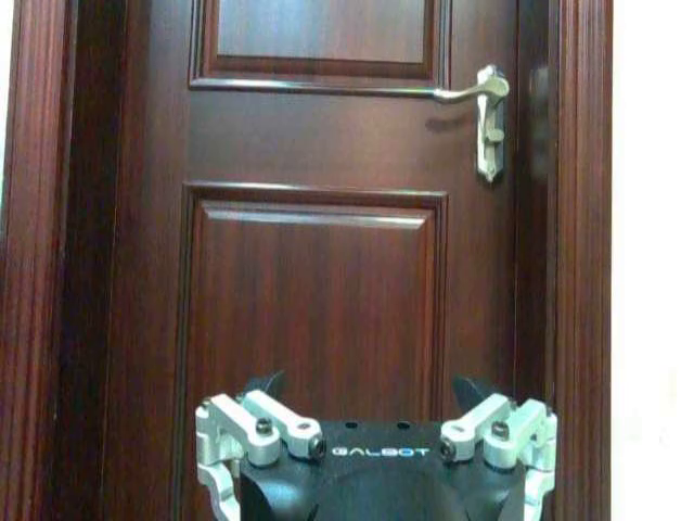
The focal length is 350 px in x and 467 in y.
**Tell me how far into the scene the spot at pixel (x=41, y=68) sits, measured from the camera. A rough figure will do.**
0.50 m.

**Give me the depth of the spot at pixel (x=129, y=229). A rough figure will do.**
0.60 m.

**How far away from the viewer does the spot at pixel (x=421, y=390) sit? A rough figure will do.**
0.58 m.

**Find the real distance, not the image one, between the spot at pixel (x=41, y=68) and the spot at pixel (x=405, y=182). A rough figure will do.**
0.55 m.

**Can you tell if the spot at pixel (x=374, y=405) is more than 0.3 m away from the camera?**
Yes.

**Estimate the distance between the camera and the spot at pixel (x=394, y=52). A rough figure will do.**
0.60 m.

